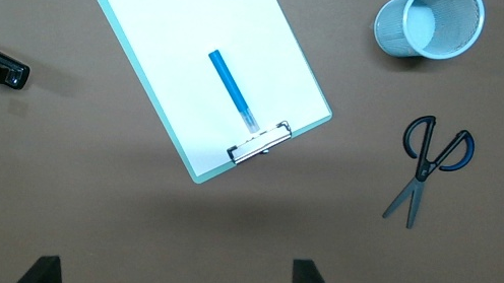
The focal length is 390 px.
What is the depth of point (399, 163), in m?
0.554
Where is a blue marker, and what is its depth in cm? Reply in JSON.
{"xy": [218, 63], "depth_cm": 54.6}
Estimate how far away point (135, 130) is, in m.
0.574
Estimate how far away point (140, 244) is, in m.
0.594
